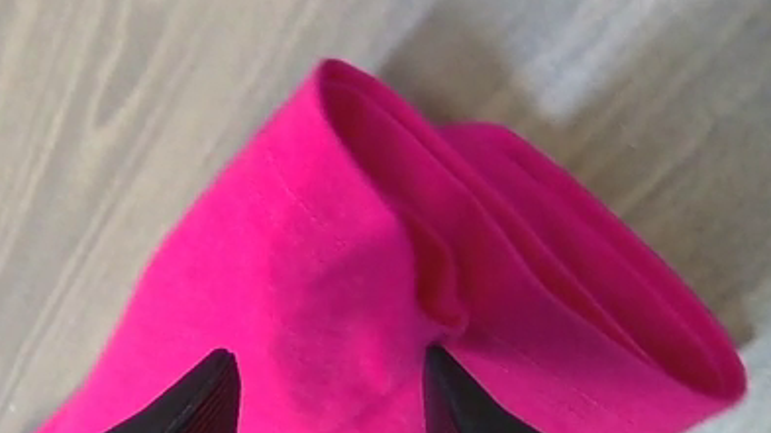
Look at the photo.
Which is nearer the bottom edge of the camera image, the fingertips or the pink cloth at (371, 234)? The fingertips are nearer the bottom of the camera image than the pink cloth at (371, 234).
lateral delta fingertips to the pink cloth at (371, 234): About 0.3 inches right, I think.
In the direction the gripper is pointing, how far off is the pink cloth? 0.8 inches.
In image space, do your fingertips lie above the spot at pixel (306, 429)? Yes.
